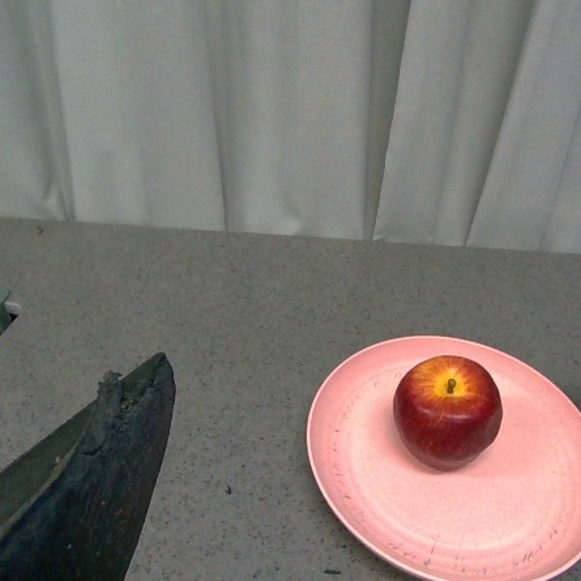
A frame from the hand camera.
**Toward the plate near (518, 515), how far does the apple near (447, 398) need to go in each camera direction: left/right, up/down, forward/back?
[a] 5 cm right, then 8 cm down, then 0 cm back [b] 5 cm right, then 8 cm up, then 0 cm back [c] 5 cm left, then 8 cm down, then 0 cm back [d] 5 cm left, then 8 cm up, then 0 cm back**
[a]

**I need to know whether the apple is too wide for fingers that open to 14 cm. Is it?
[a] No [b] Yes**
[a]

